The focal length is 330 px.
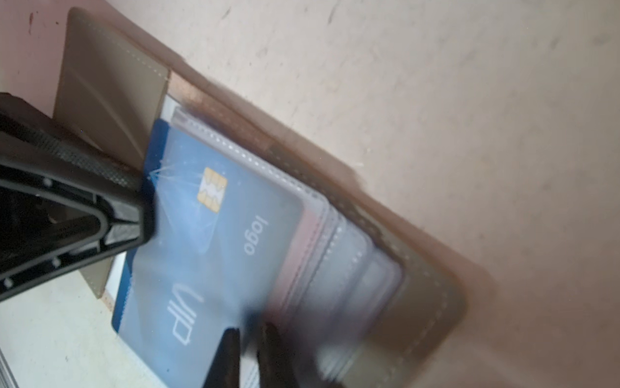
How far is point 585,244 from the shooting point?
7.3 cm

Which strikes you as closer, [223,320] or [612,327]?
[612,327]

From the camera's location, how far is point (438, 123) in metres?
0.076

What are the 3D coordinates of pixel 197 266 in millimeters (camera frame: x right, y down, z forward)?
(-36, 22, 103)

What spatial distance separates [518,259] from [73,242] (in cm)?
12.1

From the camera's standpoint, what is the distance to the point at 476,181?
77 millimetres

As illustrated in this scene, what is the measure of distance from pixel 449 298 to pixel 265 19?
0.078 metres

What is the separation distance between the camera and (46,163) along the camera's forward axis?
0.295 ft

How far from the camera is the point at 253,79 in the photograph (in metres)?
0.091

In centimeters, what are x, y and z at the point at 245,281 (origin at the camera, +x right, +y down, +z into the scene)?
(-1.9, 2.3, 9.6)

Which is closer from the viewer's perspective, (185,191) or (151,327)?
(185,191)

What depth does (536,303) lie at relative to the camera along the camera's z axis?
7.8 centimetres

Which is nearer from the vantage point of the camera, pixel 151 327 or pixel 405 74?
pixel 405 74

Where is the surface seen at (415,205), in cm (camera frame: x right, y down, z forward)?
(2.3, 0.2, 8.3)

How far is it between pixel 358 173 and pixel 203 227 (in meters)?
0.048

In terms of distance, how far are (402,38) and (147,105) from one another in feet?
0.272

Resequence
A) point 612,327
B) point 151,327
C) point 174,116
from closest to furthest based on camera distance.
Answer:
point 612,327 → point 174,116 → point 151,327

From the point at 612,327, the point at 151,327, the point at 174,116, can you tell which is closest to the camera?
the point at 612,327

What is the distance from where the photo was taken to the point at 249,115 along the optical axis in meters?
0.094

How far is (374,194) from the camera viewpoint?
0.086 metres

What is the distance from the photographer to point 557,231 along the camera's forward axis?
0.242ft

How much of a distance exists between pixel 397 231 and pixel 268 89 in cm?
4.8

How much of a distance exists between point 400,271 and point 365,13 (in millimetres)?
56
